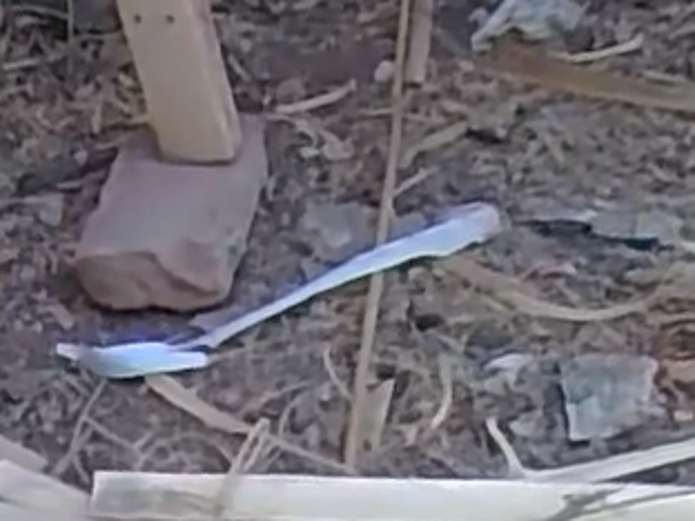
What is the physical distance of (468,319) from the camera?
0.808 m

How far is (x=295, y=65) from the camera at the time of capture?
43.29 inches

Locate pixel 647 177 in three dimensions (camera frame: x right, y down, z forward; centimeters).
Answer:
(19.7, -5.5, 93.6)

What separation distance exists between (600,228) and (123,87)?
15.94 inches

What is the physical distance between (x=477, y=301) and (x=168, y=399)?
190 millimetres

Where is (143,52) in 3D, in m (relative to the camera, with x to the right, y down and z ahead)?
(-0.126, -0.128, 0.857)

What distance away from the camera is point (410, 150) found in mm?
975

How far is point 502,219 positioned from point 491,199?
0.115 feet

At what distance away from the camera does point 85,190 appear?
0.948 meters

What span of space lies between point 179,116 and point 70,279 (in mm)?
124

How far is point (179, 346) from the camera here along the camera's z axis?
0.806 meters

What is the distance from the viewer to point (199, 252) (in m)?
0.830

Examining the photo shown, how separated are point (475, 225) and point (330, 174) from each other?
123 mm

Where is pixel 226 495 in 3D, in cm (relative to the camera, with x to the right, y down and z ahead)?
(-5.6, 10.8, 63.5)

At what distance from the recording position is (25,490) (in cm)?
65.1

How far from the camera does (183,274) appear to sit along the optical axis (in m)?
0.830

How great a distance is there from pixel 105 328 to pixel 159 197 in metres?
0.099

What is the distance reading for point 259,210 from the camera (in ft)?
2.996
